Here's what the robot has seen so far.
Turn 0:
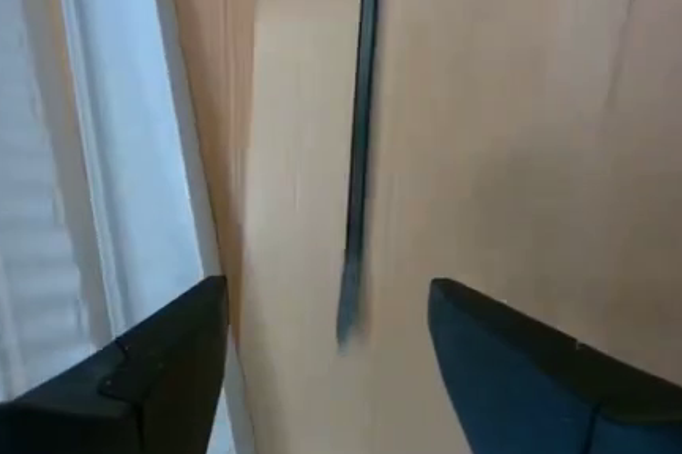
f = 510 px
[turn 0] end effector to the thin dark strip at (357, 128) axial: 50 mm
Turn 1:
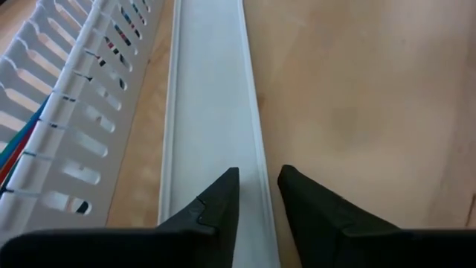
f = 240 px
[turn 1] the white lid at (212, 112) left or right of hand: left
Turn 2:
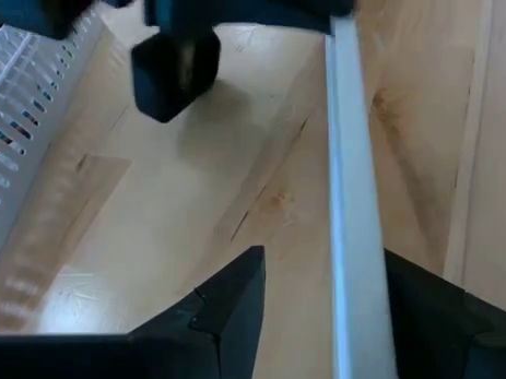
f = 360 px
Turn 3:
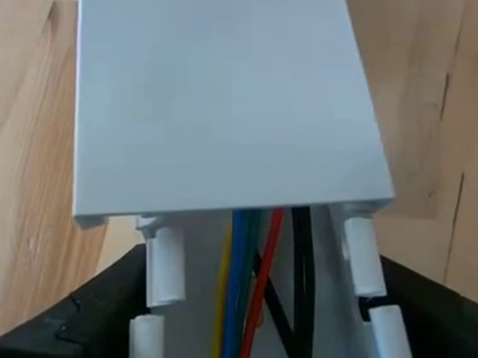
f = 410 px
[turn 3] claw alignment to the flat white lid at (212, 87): left by 11 mm, then up by 47 mm
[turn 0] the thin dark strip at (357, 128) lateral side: right
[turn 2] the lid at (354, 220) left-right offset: right by 8 mm
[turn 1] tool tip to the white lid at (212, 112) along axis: 31 mm
